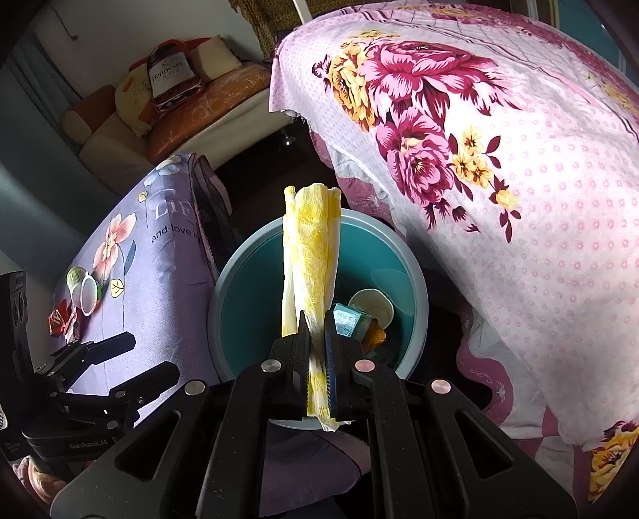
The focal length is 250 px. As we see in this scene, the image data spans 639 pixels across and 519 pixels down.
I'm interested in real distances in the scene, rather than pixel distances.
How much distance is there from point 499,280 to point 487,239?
0.04 metres

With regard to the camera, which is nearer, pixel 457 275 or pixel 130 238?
pixel 457 275

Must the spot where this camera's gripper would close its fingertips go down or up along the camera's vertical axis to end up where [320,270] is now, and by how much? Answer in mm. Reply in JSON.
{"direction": "up", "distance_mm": 30}

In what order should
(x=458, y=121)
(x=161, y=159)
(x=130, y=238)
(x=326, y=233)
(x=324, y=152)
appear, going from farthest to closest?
(x=161, y=159) > (x=324, y=152) > (x=130, y=238) > (x=458, y=121) > (x=326, y=233)

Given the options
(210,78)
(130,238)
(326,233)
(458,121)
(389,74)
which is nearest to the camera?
(326,233)

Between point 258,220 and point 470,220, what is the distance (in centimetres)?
90.0

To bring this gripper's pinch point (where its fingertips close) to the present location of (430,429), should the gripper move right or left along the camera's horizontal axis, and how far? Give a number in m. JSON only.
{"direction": "right", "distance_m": 0.033}

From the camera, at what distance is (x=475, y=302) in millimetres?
220

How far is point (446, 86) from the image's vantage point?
15.8 cm

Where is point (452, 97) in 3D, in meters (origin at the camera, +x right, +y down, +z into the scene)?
(0.120, -0.140, 0.156)

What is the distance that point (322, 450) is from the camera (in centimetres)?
20.4

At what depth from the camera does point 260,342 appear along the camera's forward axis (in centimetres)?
32.1

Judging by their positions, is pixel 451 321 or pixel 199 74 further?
pixel 199 74

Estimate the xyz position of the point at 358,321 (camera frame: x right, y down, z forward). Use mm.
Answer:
(51, 77, 287)

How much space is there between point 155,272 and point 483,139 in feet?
1.19

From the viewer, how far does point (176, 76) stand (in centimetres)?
80.3

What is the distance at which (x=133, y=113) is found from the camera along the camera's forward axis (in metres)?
0.82

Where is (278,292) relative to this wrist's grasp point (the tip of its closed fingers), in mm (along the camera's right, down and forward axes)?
(-54, 12, 215)

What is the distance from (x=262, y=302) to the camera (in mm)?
331

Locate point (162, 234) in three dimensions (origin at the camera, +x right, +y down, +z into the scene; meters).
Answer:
(-0.208, -0.032, 0.287)

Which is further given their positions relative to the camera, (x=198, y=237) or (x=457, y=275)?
(x=198, y=237)

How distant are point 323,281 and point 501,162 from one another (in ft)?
0.53

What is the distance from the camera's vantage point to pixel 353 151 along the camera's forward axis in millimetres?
388

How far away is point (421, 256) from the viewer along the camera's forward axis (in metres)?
0.33

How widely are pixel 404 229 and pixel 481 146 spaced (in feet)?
0.68

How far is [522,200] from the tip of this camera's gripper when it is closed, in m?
0.17

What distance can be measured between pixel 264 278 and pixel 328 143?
29.1cm
